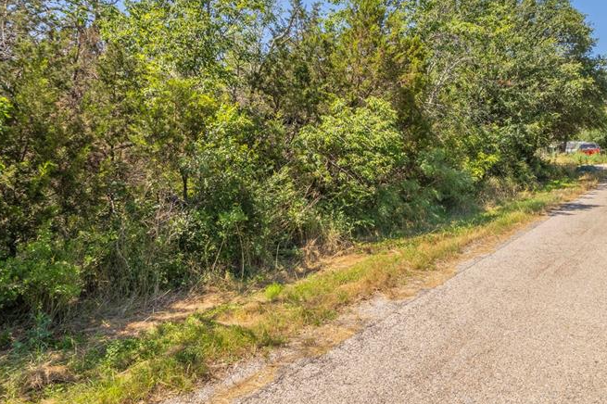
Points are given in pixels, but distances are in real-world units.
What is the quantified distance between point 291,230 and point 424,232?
3083 mm

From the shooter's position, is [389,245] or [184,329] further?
[389,245]

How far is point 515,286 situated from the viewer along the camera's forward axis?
487cm

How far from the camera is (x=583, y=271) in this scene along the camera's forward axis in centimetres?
528

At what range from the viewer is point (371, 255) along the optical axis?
692 cm

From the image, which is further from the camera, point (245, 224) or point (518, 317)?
point (245, 224)

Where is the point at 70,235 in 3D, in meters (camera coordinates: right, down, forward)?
(-3.02, 0.40, 5.55)

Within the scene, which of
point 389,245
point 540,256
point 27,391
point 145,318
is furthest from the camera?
point 389,245

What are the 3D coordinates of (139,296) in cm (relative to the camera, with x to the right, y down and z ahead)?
(-210, 119, 549)

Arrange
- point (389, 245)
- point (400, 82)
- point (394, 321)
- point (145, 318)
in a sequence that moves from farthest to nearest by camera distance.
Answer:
point (400, 82) → point (389, 245) → point (145, 318) → point (394, 321)

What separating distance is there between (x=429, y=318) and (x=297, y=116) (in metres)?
5.68

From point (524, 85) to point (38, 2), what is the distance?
15.0 metres

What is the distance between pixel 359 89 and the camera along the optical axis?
29.0 feet

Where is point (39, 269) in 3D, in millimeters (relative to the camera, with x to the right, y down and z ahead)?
(-2752, 669, 4528)

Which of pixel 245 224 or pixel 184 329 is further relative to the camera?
pixel 245 224

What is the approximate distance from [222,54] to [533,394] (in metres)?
7.84

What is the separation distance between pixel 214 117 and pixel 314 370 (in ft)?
14.9

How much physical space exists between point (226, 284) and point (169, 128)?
2.59m

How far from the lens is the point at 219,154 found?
6.27 m

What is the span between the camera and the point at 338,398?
2918 mm

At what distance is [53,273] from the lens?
15.0 feet

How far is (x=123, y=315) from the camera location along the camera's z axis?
503cm

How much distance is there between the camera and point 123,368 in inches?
147
